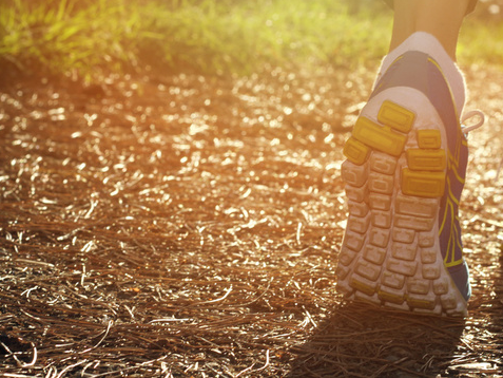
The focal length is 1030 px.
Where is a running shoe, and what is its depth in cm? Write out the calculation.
Location: (406, 194)
Edges: (404, 308), (410, 51)
Size in pixels = √((410 − 404)² + (308 − 51)²) = 257 px
Real size ≈ 20.7 cm
Distance = focal length × real size ÷ size in pixels = 1030 × 20.7 ÷ 257 = 83.0 cm
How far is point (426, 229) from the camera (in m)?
0.821
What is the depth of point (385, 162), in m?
0.825
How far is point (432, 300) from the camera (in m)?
0.819
